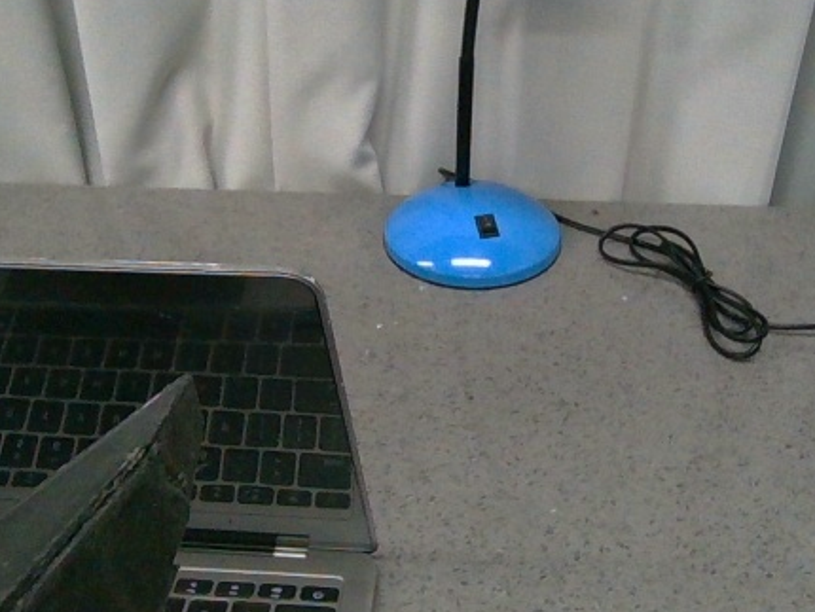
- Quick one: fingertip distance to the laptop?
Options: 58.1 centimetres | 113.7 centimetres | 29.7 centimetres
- 29.7 centimetres
